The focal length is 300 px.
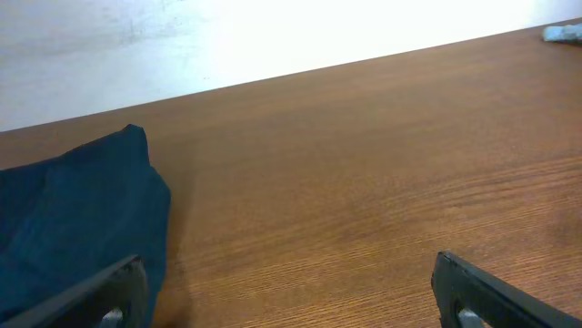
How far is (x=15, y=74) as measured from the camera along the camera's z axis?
1.699 ft

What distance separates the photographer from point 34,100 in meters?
0.55

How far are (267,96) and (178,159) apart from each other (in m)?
0.20

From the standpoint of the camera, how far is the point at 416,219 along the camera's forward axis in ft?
0.95

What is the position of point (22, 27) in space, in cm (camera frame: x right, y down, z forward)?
(-44.6, -22.5, 48.3)

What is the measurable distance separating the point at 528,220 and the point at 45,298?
16.88 inches

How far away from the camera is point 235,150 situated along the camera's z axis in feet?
1.37

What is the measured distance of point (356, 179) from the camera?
0.34 meters

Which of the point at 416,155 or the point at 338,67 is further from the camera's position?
the point at 338,67

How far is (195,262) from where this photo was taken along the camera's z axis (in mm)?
282

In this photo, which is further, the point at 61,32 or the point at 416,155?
the point at 61,32

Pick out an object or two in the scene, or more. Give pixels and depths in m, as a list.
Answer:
- navy shorts [74, 219]: 0.287 m
- grey cloth [563, 34]: 0.562 m

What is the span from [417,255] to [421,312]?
5.1 centimetres

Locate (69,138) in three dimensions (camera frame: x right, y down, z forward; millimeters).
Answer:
(-387, -44, 507)

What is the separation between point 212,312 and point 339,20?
0.54 meters

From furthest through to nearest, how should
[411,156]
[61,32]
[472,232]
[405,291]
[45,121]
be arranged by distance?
1. [45,121]
2. [61,32]
3. [411,156]
4. [472,232]
5. [405,291]

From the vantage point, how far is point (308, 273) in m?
0.26

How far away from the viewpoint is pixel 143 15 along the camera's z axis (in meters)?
0.50
